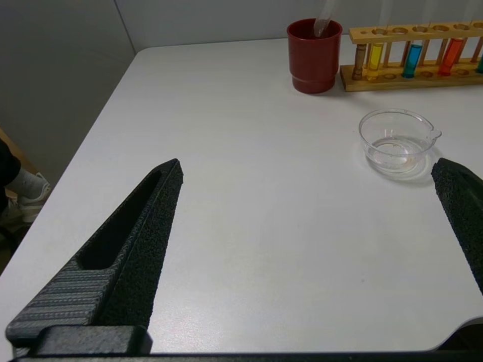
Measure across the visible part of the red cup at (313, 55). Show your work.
Physical size ≈ 7.3 cm
Endpoints: (289, 55), (338, 55)
Size in the image = 338 - 289 = 49 px
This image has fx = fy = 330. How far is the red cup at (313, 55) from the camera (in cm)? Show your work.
Distance from the camera = focal length * physical size / size in the image = 330 * 7.3 / 49 = 49.2 cm
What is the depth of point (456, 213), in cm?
10.8
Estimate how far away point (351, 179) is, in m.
0.378
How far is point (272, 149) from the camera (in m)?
0.422
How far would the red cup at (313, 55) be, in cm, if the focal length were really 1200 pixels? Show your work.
Distance from the camera = focal length * physical size / size in the image = 1200 * 7.3 / 49 = 178.8 cm
